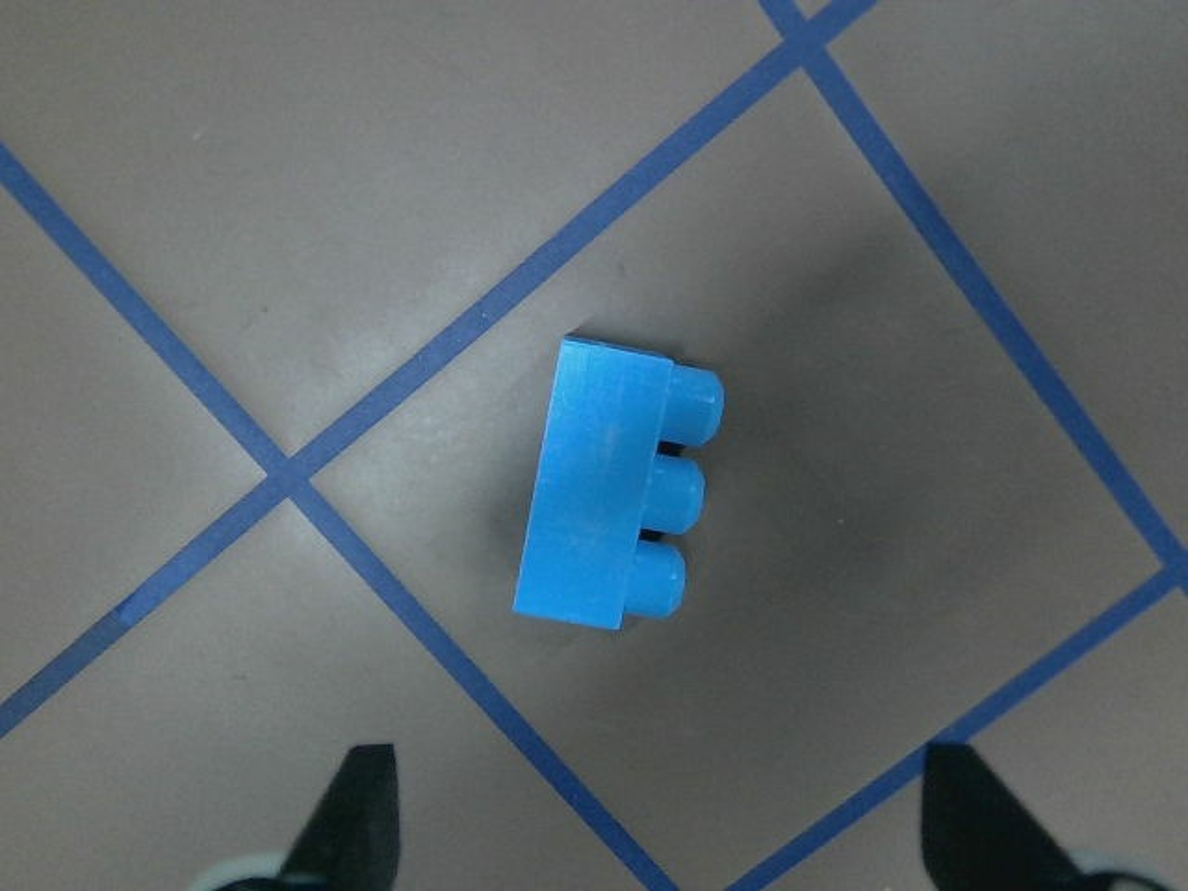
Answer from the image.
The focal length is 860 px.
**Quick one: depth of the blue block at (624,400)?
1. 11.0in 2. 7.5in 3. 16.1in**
1

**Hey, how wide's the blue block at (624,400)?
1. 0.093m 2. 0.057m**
2

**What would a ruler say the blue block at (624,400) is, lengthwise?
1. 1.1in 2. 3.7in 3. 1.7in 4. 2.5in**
2

